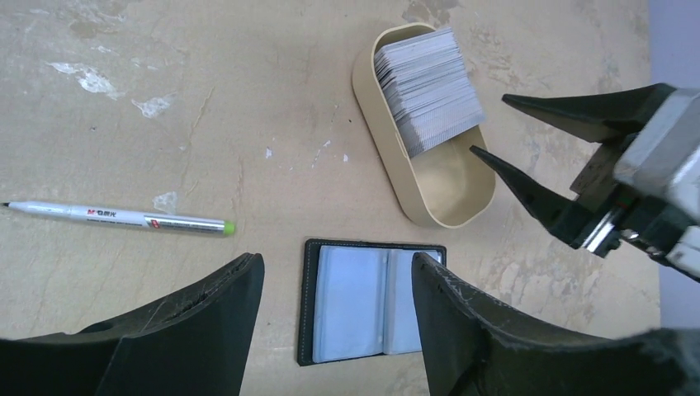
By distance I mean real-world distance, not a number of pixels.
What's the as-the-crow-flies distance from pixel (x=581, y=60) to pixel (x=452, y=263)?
Around 39.7 centimeters.
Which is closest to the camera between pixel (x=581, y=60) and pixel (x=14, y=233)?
Pixel (x=14, y=233) is nearer the lens.
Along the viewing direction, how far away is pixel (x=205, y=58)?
Roughly 27.0 centimeters.
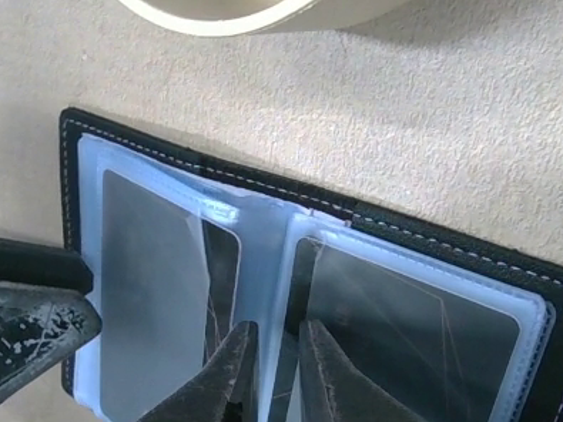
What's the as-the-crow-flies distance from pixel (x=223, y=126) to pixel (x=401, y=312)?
Around 6.5 centimeters.
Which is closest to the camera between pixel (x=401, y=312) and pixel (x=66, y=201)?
Pixel (x=401, y=312) is nearer the lens.
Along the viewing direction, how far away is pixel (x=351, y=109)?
Roughly 14.0 centimeters.
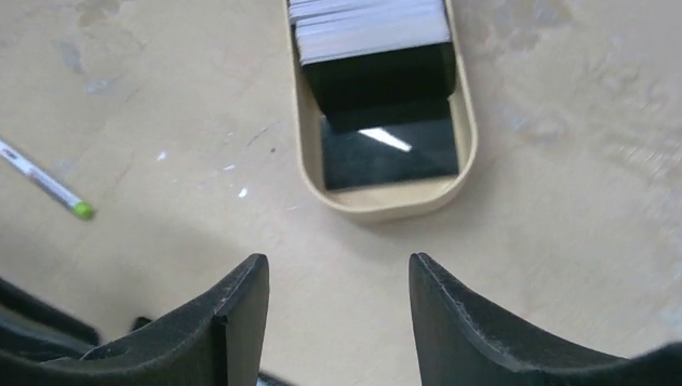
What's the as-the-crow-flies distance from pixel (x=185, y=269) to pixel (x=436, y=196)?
Around 17.4 centimeters.
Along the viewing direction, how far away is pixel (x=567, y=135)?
Roughly 29.1 centimeters.
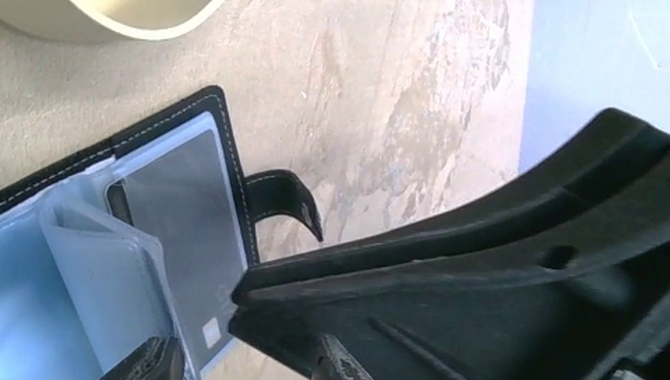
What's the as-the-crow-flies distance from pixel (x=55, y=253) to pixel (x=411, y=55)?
Around 26.9 centimeters.
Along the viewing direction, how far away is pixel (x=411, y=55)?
Roughly 38.1 centimeters.
